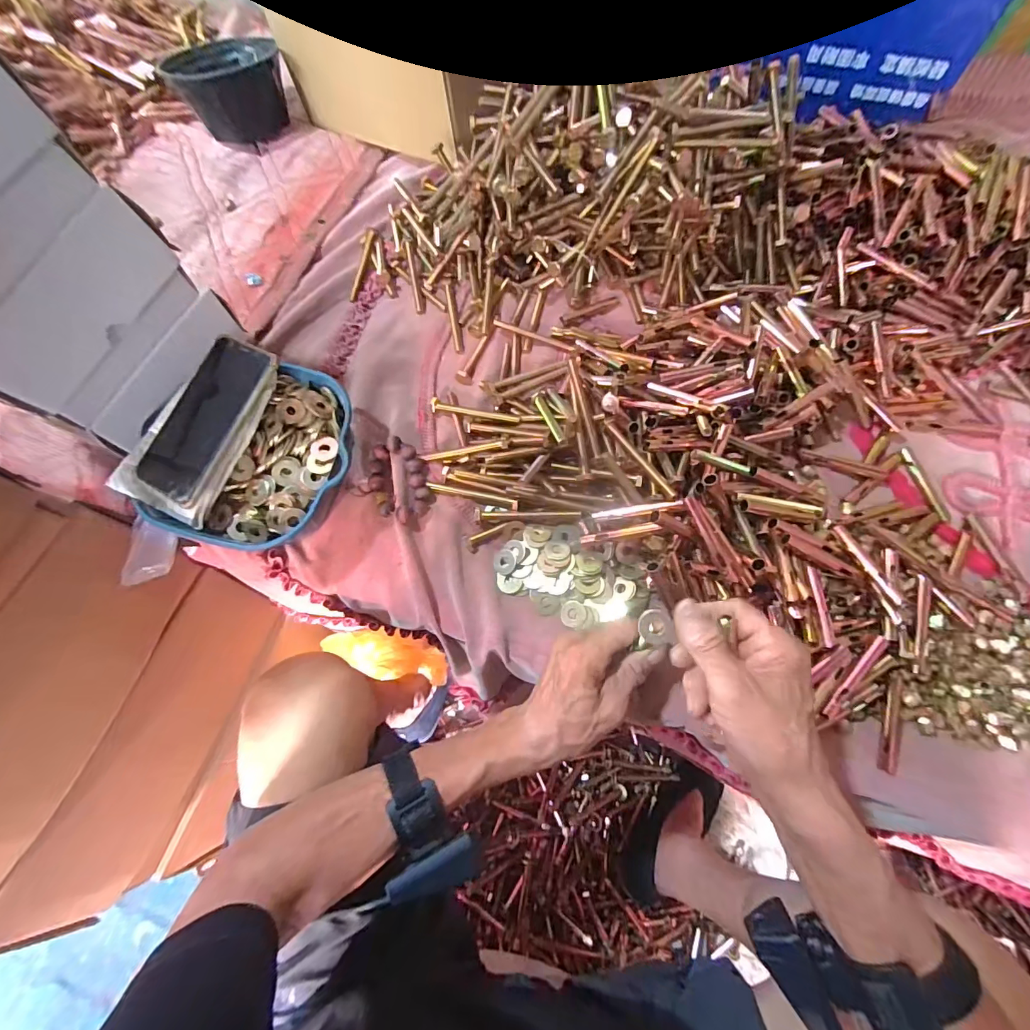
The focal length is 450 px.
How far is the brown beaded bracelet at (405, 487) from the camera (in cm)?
47.1
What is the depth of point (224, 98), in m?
0.60
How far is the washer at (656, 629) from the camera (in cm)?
33.8
